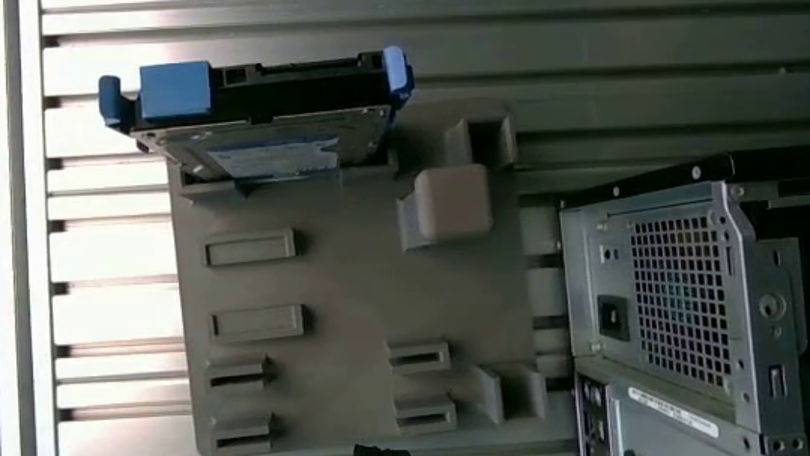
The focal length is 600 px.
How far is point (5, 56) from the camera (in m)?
0.377
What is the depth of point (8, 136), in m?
0.375
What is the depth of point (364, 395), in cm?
37.1
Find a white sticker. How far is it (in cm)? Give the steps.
Pixel: (292, 157)
Edge pixels: (219, 165), (336, 154)
Span in pixels = sqrt((336 - 219)^2 + (165 - 154)^2) = 118 px
Physical span: about 5.9 cm
Distance = focal length * physical span / span in pixels = 600 * 5.9 / 118 = 30.0 cm
